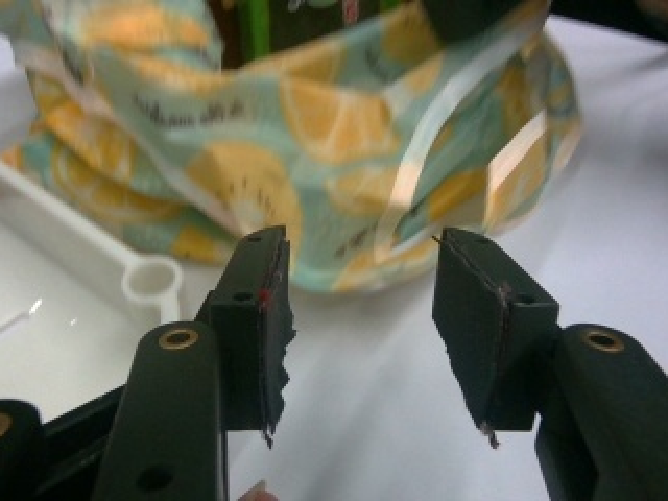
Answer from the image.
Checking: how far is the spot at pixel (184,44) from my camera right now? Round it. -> 5 inches
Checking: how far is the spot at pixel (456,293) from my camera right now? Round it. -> 4 inches
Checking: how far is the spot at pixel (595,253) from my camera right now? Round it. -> 8 inches
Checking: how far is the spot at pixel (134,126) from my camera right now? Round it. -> 5 inches
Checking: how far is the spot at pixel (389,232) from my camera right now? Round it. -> 6 inches
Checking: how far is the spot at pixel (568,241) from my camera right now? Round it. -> 8 inches
